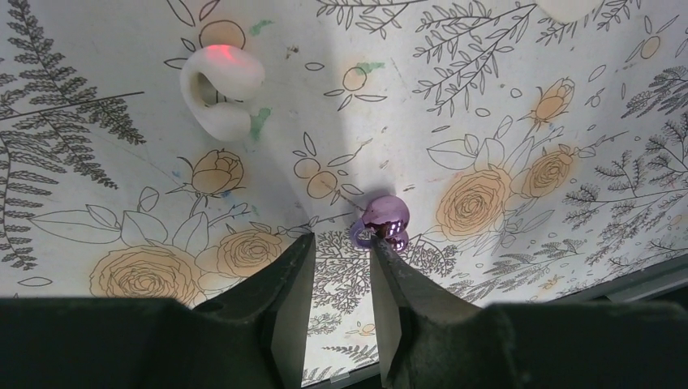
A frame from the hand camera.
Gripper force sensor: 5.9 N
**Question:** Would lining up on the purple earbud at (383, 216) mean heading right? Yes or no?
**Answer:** yes

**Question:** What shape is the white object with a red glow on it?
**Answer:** A curved C shape

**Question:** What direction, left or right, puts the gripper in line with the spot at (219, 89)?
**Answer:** left

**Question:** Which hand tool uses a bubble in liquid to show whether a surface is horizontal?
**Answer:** A spirit level

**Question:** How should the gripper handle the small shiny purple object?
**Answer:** Close the jaws gently around it and avoid squeezing hard, so its glossy surface isn't scratched.

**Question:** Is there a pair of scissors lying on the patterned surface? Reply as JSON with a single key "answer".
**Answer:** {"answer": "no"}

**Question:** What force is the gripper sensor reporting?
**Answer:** The gripper force sensor is reporting 5.9 N.

